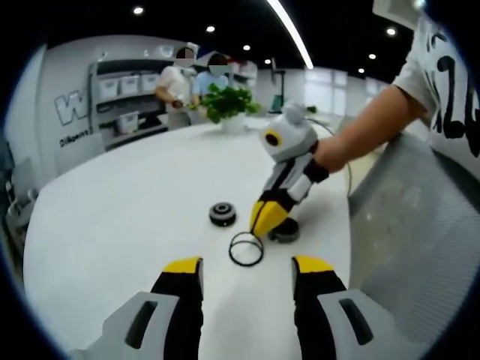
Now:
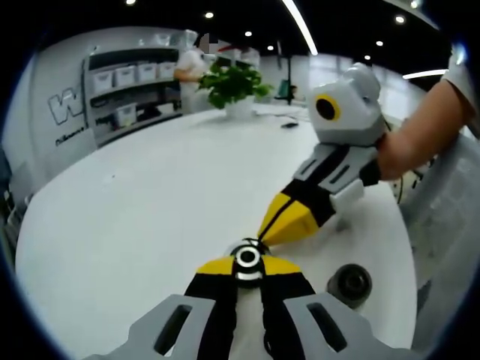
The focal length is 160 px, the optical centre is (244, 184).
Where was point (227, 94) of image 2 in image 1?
[222, 110]
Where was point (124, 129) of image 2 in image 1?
[127, 135]
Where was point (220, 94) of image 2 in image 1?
[217, 110]
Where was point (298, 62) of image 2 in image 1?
[293, 76]
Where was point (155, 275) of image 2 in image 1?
[169, 223]
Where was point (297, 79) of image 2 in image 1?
[291, 93]
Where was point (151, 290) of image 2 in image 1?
[166, 230]
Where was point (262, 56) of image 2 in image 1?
[259, 69]
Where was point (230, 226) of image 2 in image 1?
[216, 200]
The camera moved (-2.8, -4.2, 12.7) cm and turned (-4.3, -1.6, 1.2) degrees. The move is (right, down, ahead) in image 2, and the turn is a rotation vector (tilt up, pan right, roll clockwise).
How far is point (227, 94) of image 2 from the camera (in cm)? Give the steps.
Match in image 1: (222, 110)
Lens distortion: too large to triangulate
Depth ≈ 66.3 cm
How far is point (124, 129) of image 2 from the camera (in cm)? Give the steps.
Match in image 1: (127, 135)
Lens distortion: too large to triangulate
Depth ≈ 157.0 cm
